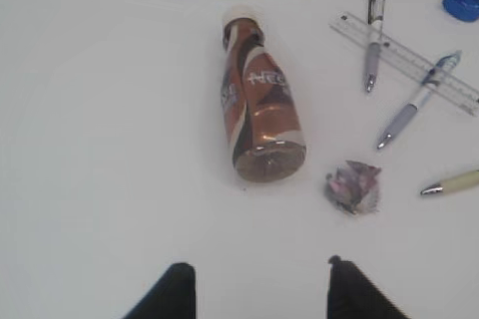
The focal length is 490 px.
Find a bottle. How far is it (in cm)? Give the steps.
Location: (266, 144)
Opposite edges: (221, 102), (287, 85)
Span in pixels = sqrt((287 - 221)^2 + (102 - 85)^2) = 68 px
Real span: about 5.3 cm
Depth = focal length * real span / span in pixels = 490 * 5.3 / 68 = 38.2 cm
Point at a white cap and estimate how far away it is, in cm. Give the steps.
Location: (236, 12)
Opposite edges: (223, 16), (254, 13)
Span in pixels = sqrt((254 - 223)^2 + (16 - 13)^2) = 31 px
Real span: about 2.8 cm
Depth = focal length * real span / span in pixels = 490 * 2.8 / 31 = 44.3 cm
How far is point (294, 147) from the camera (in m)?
0.356
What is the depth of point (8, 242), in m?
0.356
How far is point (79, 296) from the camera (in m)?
0.341
